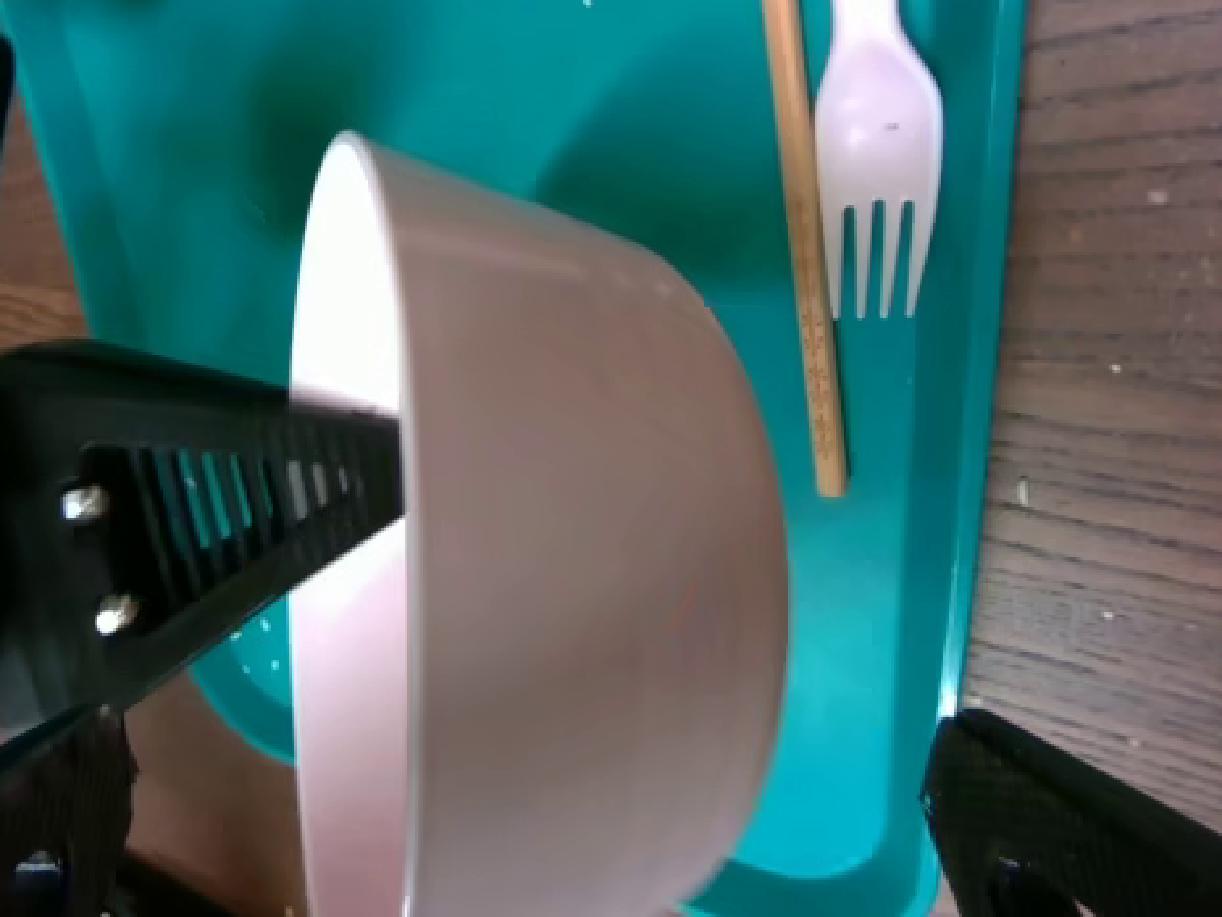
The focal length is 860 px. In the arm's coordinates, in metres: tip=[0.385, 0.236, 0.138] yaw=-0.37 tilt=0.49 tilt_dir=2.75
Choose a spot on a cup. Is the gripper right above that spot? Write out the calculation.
Cup: at (540, 639)
Spot straight below the gripper: (565, 701)
Gap right in the picture ≈ -0.004 m
Gap up in the picture ≈ 0.007 m
Picture right, in the arm's axes = (cos(yaw), sin(yaw)) = (cos(-0.37), sin(-0.37)) = (0.932, -0.362)
Picture up, in the arm's axes = (-sin(yaw), cos(yaw)) = (0.362, 0.932)
Move = gap right · picture right + gap up · picture up = -0.004 · (0.932, -0.362) + 0.007 · (0.362, 0.932) = (-0.001, 0.008) m
Goal = tip + move = (0.385, 0.236) + (-0.001, 0.008) = (0.384, 0.244) m
Distance to move = √((-0.001)² + 0.008²) = 0.008 m
Lined up (within 0.02 m)? 0.008 < 0.02, so yes
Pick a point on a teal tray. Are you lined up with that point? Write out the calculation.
Teal tray: at (563, 80)
Spot straight below the gripper: (565, 701)
Gap right in the picture ≈ -0.066 m
Gap up in the picture ≈ 0.067 m
Picture right, in the arm's axes = (cos(yaw), sin(yaw)) = (cos(-0.37), sin(-0.37)) = (0.932, -0.362)
Picture up, in the arm's axes = (-sin(yaw), cos(yaw)) = (0.362, 0.932)
Move = gap right · picture right + gap up · picture up = -0.066 · (0.932, -0.362) + 0.067 · (0.362, 0.932) = (-0.037, 0.086) m
Goal = tip + move = (0.385, 0.236) + (-0.037, 0.086) = (0.348, 0.322) m
Distance to move = √((-0.037)² + 0.086²) = 0.094 m
Lined up (within 0.02 m)? 0.094 ≥ 0.02, so no
